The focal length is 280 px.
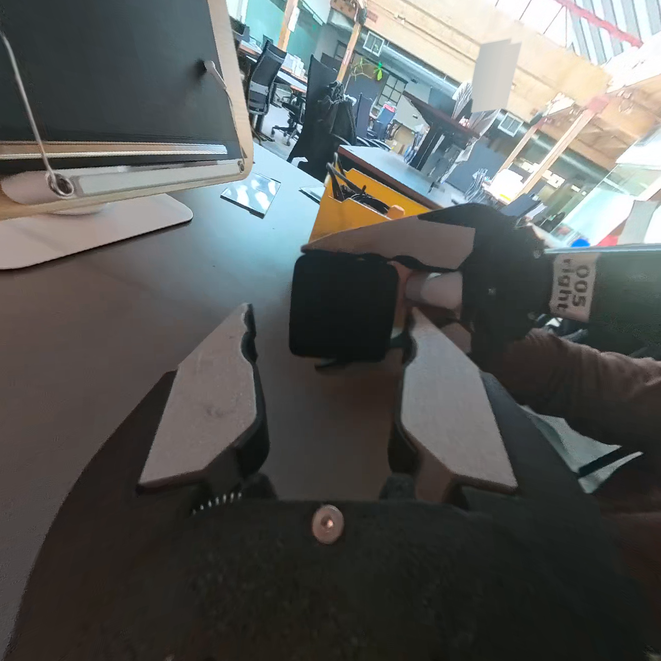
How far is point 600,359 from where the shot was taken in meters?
0.35

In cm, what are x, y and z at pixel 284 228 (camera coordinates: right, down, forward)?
(-7.6, -16.9, 46.1)

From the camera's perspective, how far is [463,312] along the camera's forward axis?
18.5cm

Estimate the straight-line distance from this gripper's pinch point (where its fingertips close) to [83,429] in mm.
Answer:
161

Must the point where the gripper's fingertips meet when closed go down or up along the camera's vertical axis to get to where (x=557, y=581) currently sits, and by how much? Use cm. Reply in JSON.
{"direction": "down", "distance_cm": 5.6}

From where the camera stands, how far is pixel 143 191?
21.9cm

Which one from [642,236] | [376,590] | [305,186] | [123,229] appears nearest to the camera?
[376,590]

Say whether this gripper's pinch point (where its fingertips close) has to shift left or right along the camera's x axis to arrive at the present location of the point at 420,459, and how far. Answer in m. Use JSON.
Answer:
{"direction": "right", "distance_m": 0.022}

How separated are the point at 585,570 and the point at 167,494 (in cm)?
7.9

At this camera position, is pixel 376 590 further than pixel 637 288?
No

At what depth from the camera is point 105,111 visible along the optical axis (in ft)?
0.63

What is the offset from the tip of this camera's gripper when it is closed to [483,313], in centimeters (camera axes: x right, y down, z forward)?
(9.7, 0.3, 2.3)

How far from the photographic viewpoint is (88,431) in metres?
0.16

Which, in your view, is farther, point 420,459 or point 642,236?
point 642,236

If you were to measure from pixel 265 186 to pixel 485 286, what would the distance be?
51.5 centimetres

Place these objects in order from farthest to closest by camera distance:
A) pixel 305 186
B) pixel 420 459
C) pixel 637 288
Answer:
pixel 305 186, pixel 637 288, pixel 420 459

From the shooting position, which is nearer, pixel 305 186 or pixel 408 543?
pixel 408 543

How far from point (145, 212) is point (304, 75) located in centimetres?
641.9

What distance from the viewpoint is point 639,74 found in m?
4.21

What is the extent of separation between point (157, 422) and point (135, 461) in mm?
11

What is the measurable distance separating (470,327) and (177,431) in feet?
0.57

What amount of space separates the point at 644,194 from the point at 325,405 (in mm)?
5005

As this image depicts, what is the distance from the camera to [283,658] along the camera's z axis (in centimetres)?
3.7

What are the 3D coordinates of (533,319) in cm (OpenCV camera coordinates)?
(13.9, -0.7, 19.0)

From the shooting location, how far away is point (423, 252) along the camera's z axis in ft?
0.51

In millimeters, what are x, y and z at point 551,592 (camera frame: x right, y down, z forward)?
(34, 41, 43)

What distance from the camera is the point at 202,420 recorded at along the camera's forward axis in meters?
0.07
